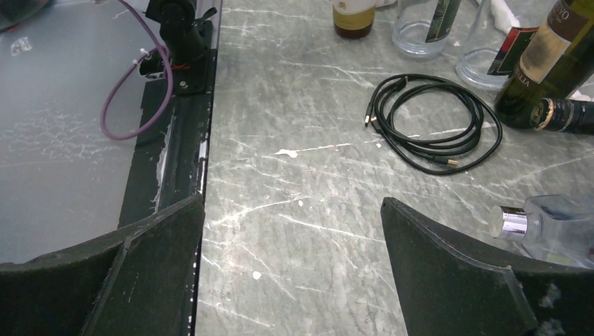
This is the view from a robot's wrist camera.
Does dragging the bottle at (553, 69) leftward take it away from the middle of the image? no
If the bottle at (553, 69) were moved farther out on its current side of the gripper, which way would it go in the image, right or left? right
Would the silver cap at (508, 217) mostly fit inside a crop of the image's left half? no
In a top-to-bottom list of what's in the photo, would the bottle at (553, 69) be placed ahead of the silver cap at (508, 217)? yes
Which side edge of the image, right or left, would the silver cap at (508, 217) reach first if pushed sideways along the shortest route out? right
